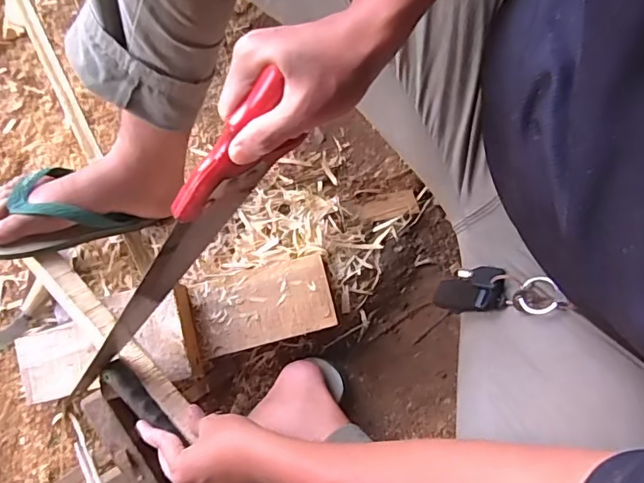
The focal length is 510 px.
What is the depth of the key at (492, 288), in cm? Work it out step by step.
Endpoints: (433, 301), (572, 305)
True size ≈ 12.1 cm
Size in pixels = √((572 - 433)² + (305 - 301)²) = 139 px
Depth = focal length × true size / size in pixels = 510 × 12.1 / 139 = 44.4 cm
